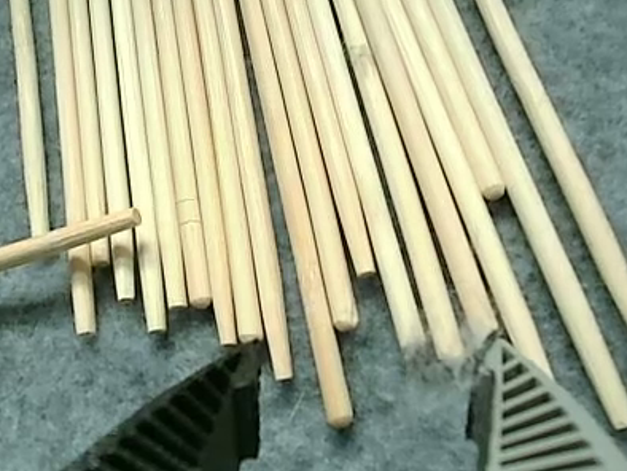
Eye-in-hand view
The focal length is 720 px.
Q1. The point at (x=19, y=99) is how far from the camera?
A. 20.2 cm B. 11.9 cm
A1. A

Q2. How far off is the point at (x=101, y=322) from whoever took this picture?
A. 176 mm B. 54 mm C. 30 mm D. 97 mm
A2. A

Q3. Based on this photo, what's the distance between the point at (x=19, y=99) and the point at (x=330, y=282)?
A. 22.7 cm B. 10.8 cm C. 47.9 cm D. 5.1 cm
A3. B

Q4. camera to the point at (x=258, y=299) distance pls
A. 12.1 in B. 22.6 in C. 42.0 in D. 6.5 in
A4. D

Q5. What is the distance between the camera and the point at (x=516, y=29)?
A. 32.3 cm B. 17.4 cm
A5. B

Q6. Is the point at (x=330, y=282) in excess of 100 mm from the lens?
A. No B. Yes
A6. B

